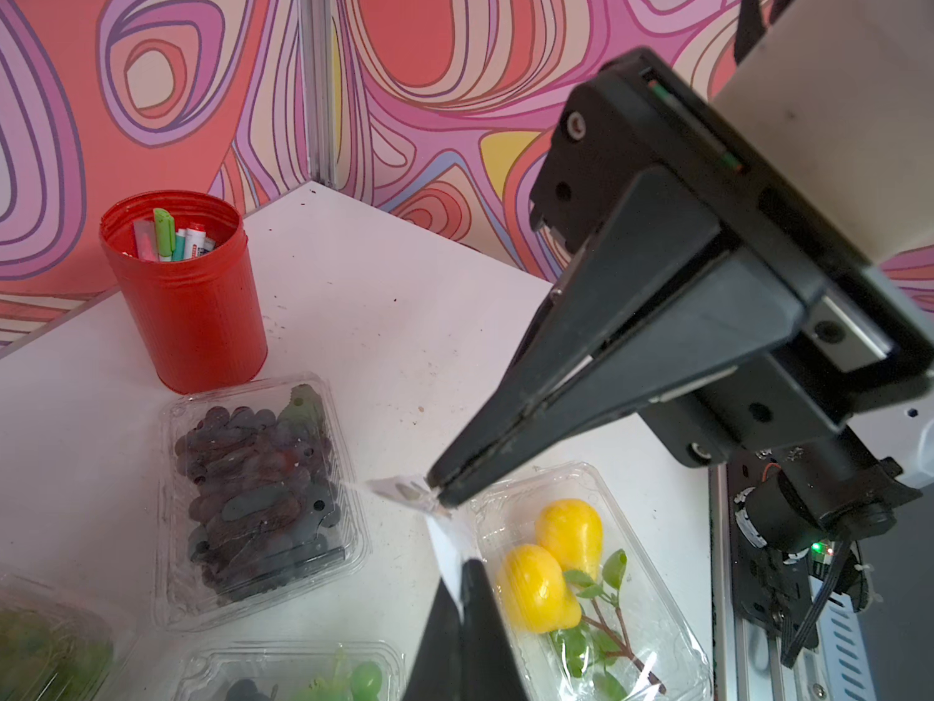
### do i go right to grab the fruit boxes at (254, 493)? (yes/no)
No.

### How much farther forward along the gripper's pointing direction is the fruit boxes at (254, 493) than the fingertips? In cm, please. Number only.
16.4

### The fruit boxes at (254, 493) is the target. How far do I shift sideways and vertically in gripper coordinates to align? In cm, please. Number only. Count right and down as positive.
[-14.9, 13.7]

